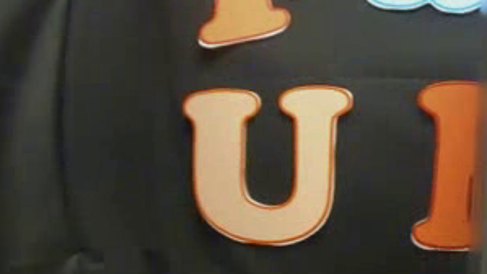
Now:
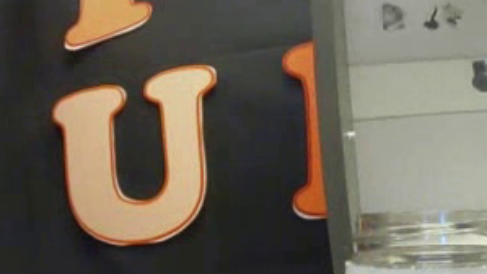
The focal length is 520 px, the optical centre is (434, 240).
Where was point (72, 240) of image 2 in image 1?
[192, 226]
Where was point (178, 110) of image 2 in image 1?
[312, 126]
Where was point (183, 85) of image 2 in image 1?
[319, 104]
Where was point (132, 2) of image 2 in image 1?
[270, 6]
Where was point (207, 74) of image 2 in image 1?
[344, 97]
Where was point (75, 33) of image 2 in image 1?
[210, 30]
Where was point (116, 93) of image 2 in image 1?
[250, 99]
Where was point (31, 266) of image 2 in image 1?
[146, 249]
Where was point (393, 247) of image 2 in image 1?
moved
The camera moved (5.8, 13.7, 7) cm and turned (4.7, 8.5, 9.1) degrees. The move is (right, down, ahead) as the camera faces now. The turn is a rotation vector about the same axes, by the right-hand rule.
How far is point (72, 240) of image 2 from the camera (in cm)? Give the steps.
Same point in image 1: (192, 226)
Lens distortion: too large to triangulate
Depth by eye ≈ 75.8 cm
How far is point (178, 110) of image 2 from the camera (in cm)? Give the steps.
Same point in image 1: (312, 126)
Lens distortion: too large to triangulate
Depth by eye ≈ 75.6 cm
